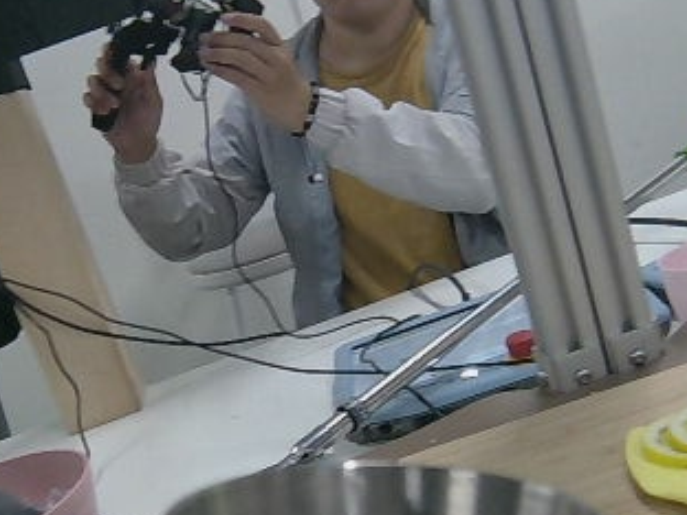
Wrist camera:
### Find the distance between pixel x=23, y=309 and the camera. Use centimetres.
Roughly 114.3cm from the viewpoint.

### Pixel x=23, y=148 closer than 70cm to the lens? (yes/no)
No.

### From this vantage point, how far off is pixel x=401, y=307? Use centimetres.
125.4cm or so.

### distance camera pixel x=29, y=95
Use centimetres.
The camera is 116.2cm from pixel x=29, y=95.

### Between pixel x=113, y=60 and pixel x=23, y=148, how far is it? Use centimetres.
Roughly 16.2cm in a straight line.

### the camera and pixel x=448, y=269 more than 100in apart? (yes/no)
No.

